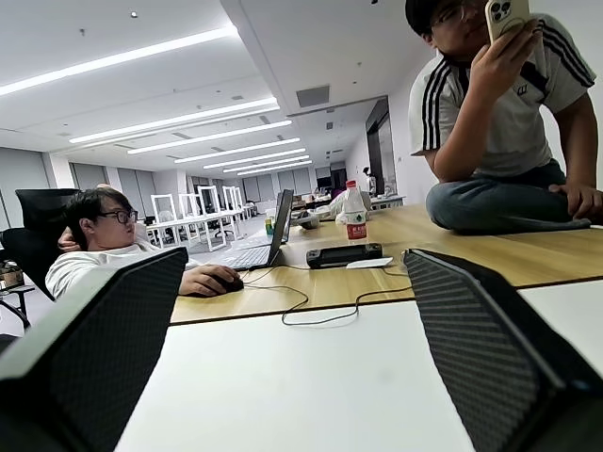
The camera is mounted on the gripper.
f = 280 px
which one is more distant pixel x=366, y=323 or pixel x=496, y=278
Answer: Pixel x=366, y=323 is the more distant one.
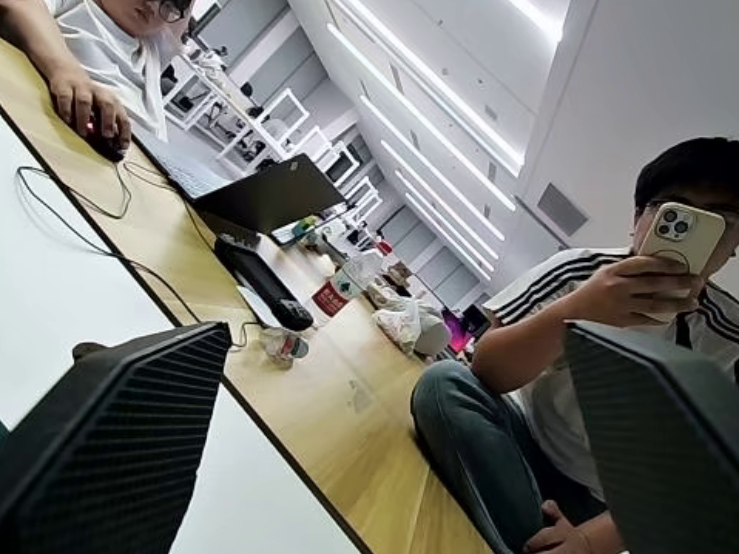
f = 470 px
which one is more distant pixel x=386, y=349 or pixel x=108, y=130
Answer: Pixel x=386, y=349 is the more distant one.
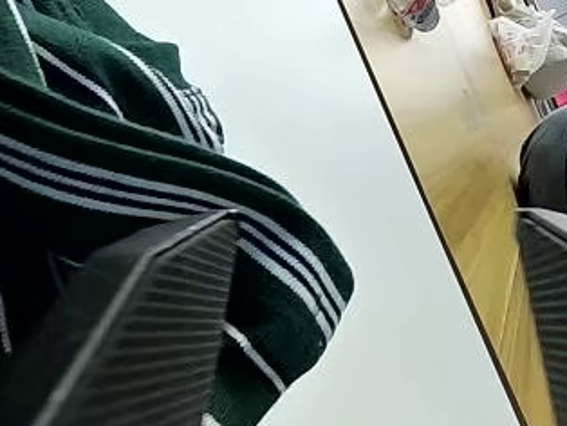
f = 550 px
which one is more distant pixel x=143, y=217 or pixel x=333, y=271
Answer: Pixel x=333, y=271 is the more distant one.
